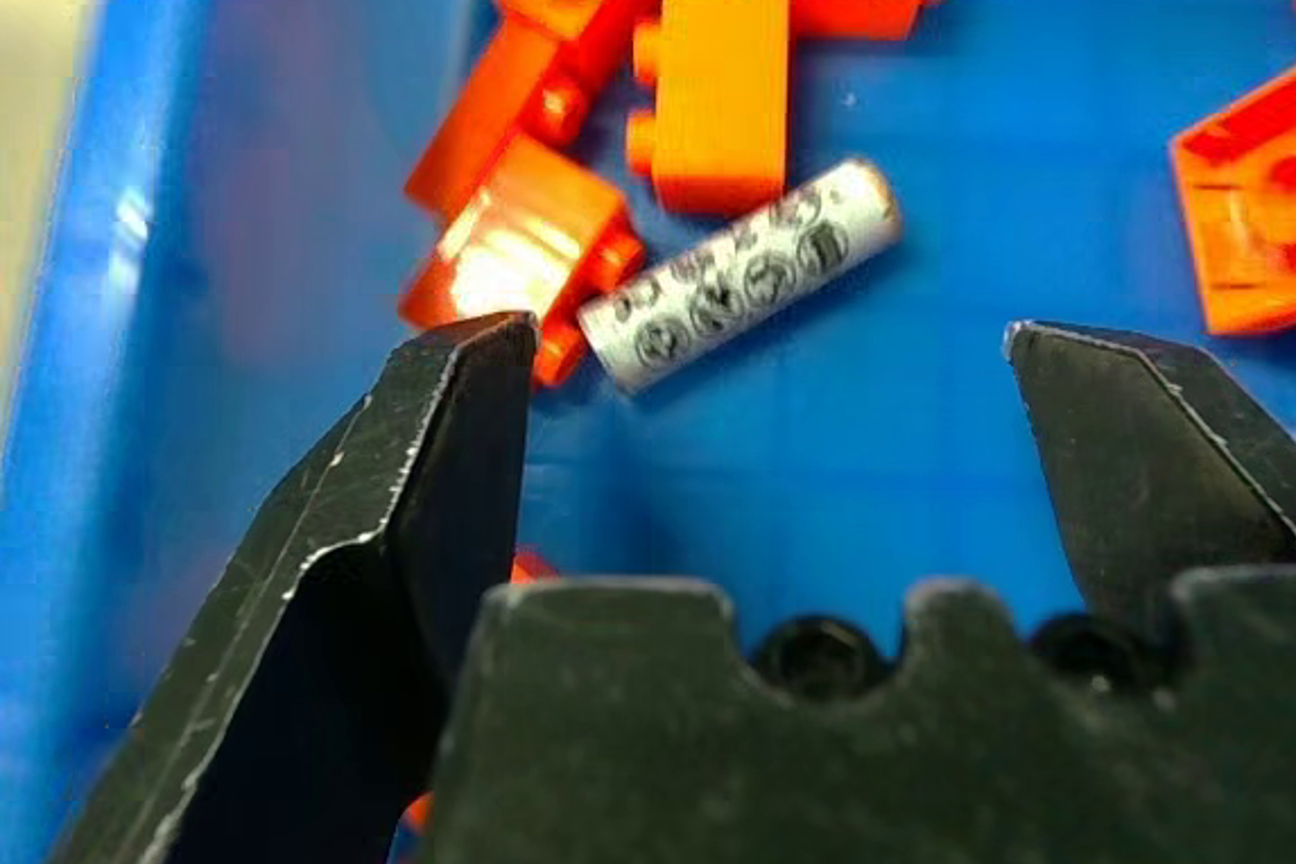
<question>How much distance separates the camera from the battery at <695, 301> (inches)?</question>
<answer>4.7 in</answer>
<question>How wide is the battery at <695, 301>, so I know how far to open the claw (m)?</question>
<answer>0.013 m</answer>
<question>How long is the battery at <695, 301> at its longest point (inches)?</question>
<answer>1.8 in</answer>
